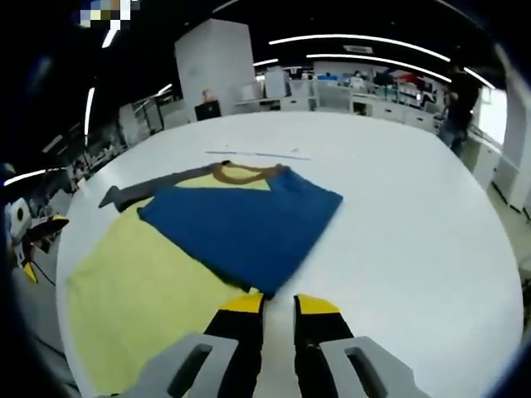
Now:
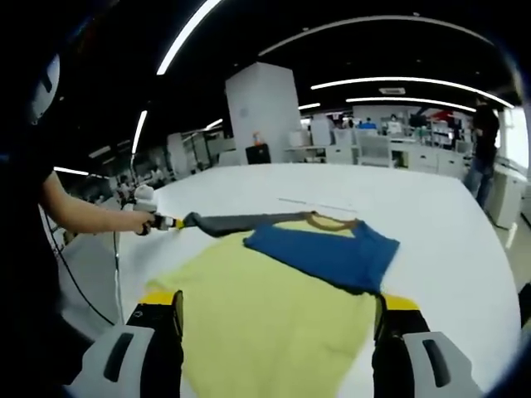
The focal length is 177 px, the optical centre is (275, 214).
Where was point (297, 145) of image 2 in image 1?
[249, 98]
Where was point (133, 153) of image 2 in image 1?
[85, 135]
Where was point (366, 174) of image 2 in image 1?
[319, 117]
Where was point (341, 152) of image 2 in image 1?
[297, 104]
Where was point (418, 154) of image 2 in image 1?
[383, 108]
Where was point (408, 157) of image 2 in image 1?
[371, 109]
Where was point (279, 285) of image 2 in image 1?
[159, 281]
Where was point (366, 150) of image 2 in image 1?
[324, 101]
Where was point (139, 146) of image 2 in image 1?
[91, 126]
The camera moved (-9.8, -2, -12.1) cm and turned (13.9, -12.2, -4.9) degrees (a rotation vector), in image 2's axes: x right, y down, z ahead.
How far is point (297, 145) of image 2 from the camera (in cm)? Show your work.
In image 1: (249, 98)
Lens distortion: too large to triangulate
Depth ~ 268.0 cm
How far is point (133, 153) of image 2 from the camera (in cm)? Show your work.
In image 1: (85, 135)
Lens distortion: too large to triangulate
Depth ~ 384.9 cm
